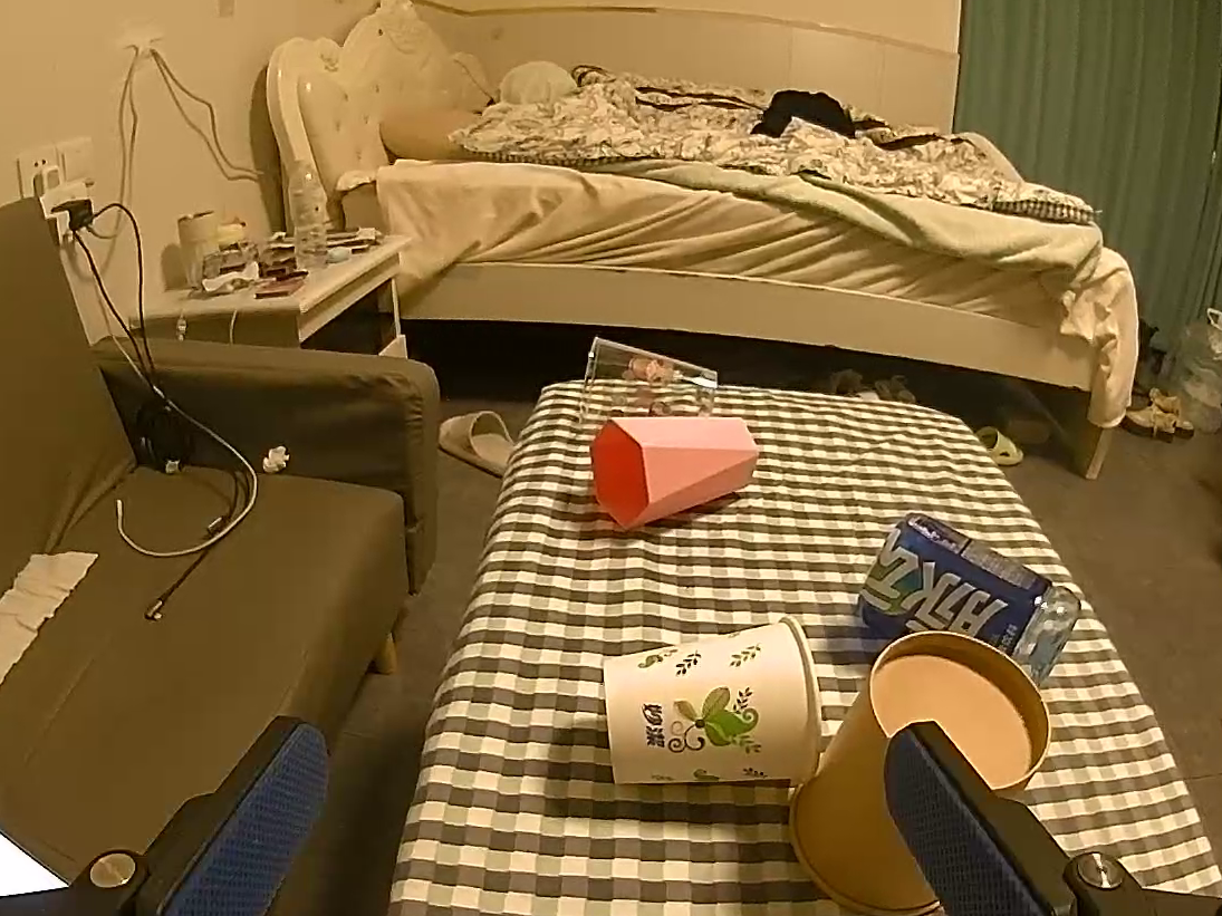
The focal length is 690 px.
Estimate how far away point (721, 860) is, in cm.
25.4
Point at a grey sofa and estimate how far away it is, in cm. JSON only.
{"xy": [17, 549], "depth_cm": 64.8}
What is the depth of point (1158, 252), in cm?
237.8
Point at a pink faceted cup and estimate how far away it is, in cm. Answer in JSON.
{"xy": [675, 468], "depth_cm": 41.0}
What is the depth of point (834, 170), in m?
1.347
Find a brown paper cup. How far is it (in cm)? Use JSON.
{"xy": [857, 812], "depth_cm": 22.0}
